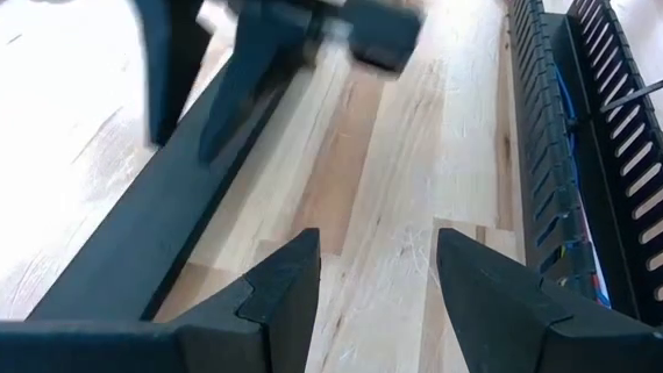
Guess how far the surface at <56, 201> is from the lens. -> 8.6 in
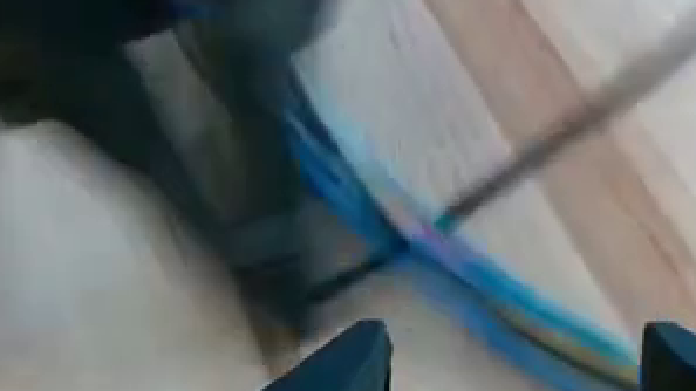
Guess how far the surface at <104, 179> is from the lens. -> 8.9 in
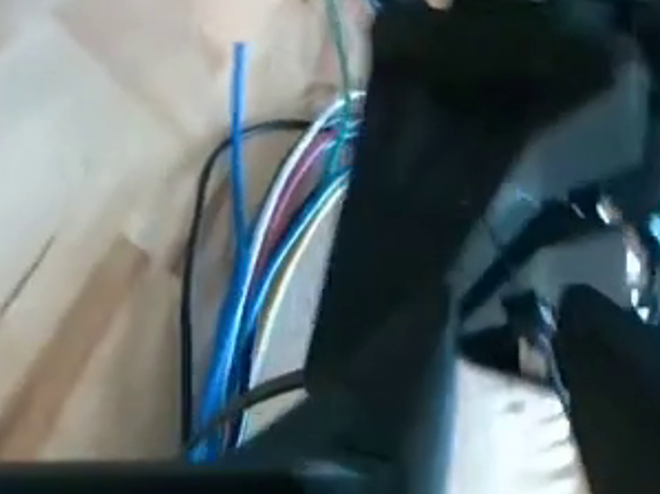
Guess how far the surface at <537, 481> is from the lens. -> 10.8 in
